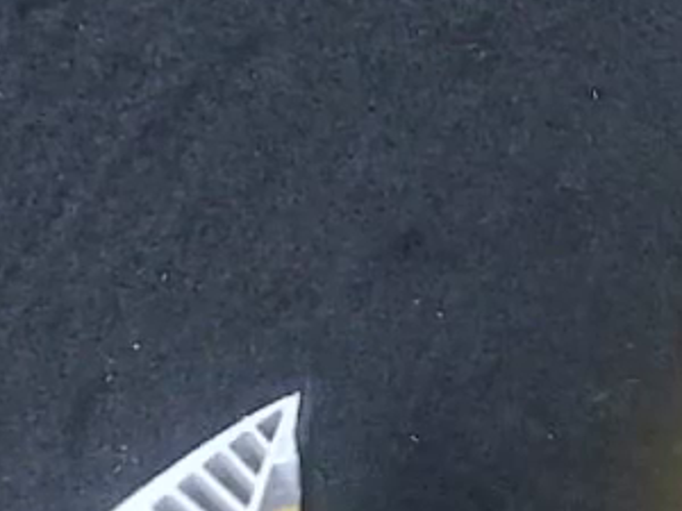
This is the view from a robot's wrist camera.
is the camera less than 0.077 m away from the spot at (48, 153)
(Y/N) N.
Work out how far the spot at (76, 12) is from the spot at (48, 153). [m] 0.027 m.
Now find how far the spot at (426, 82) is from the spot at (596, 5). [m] 0.044 m.
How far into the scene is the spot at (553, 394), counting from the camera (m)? 0.189 m.
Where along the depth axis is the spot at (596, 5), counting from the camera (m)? 0.216 m.
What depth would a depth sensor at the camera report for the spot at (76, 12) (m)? 0.190 m.
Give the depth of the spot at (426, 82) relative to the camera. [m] 0.202 m.
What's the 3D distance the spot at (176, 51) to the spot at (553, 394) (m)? 0.093 m.
